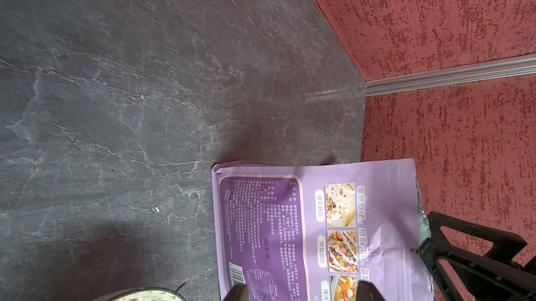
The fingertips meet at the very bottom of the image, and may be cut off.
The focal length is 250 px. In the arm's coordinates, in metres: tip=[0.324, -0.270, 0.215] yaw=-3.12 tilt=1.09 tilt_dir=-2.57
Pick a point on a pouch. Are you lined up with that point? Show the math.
Pouch: at (315, 242)
Where the gripper would land if it went straight down: (93, 224)
Offset right in the picture ~ 0.132 m
Offset up in the picture ~ -0.027 m
Picture right, in the arm's axes = (cos(yaw), sin(yaw)) = (cos(-3.12), sin(-3.12)) = (-1.000, -0.022)
Picture up, in the arm's axes = (-sin(yaw), cos(yaw)) = (0.022, -1.000)
Move = offset right * picture right + offset up * picture up = 0.132 * (-1.000, -0.022) + (-0.027) * (0.022, -1.000) = (-0.133, 0.024) m
Goal = tip + move = (0.324, -0.270) + (-0.133, 0.024) = (0.191, -0.246) m
Length of the move = sqrt((-0.133)**2 + 0.024**2) = 0.135 m
Lined up (within 0.02 m)? 0.135 >= 0.02, so no
